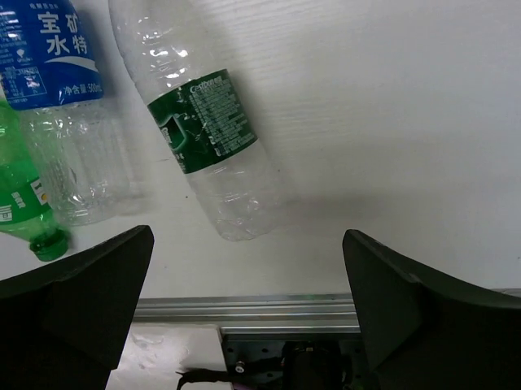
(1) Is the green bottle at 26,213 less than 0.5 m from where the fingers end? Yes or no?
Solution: yes
